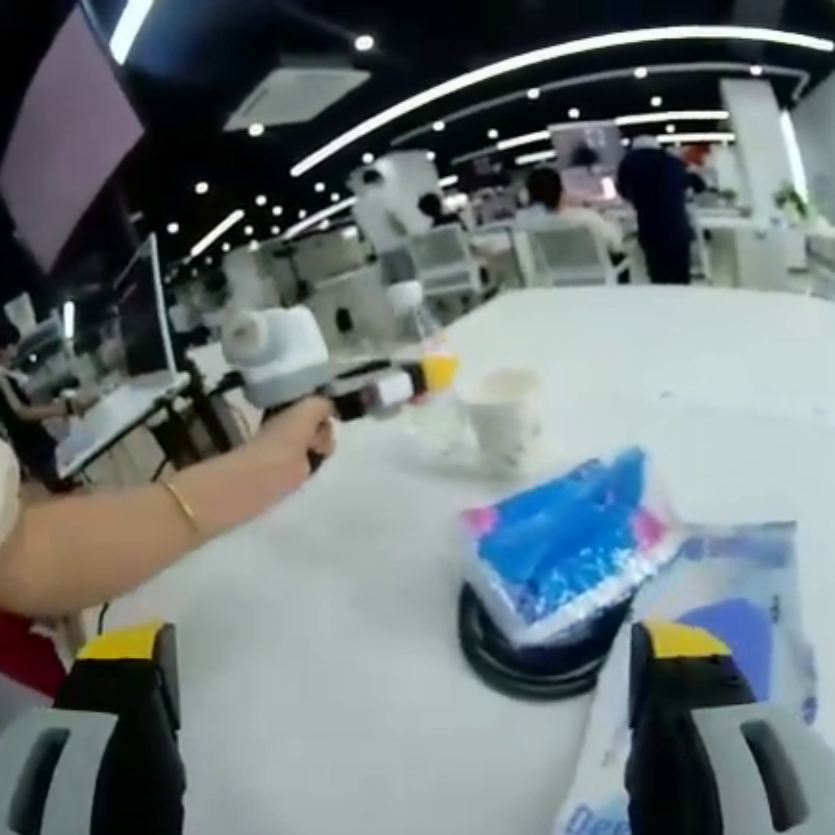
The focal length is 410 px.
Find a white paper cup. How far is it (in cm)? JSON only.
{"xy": [500, 405], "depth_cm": 31.1}
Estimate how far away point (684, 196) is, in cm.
155.7
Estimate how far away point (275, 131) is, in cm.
314.6
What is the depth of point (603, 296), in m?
0.787
